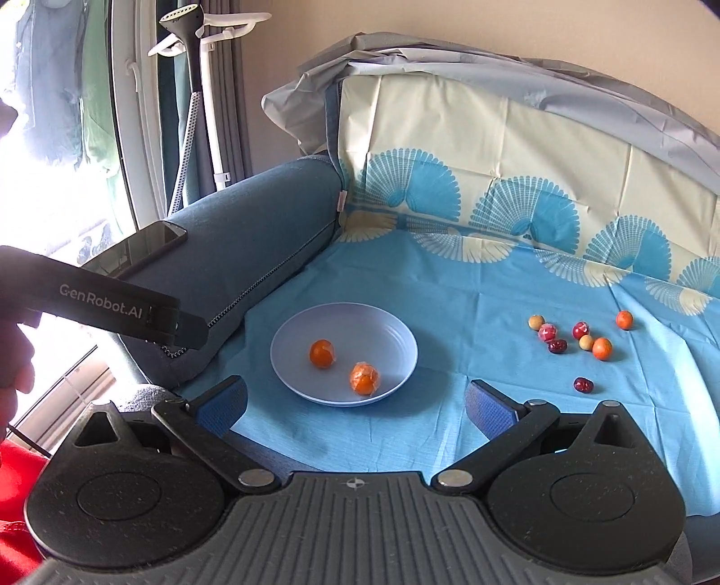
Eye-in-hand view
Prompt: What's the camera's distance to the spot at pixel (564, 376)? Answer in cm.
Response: It's roughly 42.3 cm from the lens.

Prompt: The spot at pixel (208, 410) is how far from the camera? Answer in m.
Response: It's about 0.096 m away.

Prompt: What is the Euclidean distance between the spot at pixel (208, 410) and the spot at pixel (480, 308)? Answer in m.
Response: About 0.535 m apart.

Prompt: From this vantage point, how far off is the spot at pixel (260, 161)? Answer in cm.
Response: Close to 112.4 cm.

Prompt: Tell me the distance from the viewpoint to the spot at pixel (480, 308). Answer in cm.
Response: Roughly 56.2 cm from the viewpoint.

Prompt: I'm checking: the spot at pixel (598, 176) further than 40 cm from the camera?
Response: Yes.

